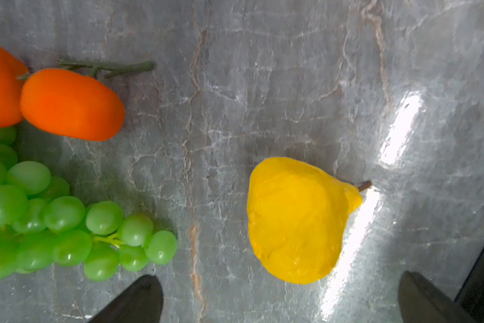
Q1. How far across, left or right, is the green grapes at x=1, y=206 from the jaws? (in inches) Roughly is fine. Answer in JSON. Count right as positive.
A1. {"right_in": -5}

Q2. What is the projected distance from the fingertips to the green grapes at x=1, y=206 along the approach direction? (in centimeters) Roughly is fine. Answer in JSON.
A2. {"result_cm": 4}

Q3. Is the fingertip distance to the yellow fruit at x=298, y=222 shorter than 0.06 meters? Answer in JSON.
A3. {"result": true}

